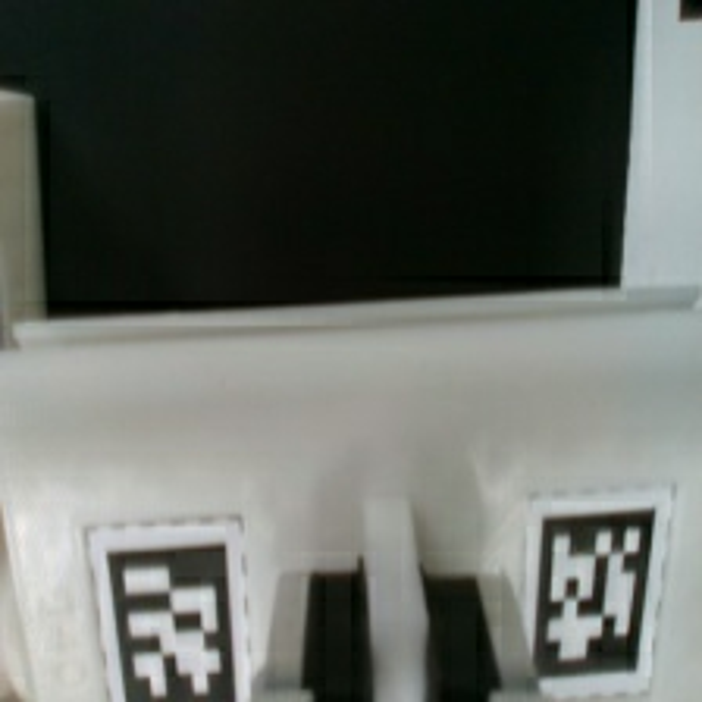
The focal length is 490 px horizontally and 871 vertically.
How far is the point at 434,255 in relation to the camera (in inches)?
5.56

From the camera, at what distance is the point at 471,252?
0.141 meters

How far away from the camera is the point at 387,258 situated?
5.55 inches

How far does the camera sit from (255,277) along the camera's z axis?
14.0 centimetres

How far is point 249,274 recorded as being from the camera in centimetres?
14.0

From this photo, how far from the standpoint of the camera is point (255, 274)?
0.140 m
